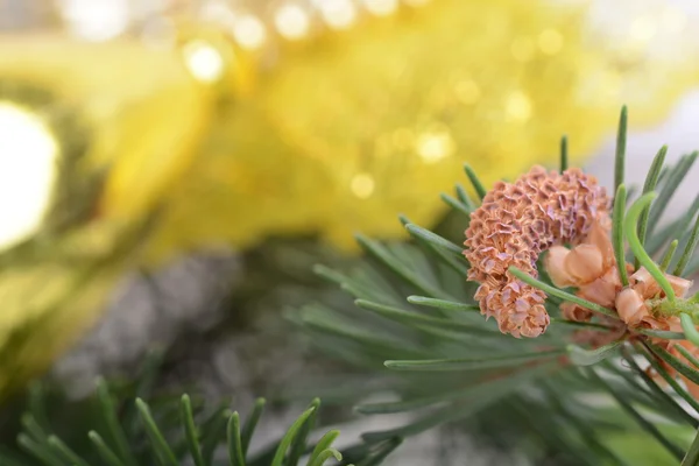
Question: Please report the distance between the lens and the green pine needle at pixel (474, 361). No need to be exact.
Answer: about 13 centimetres

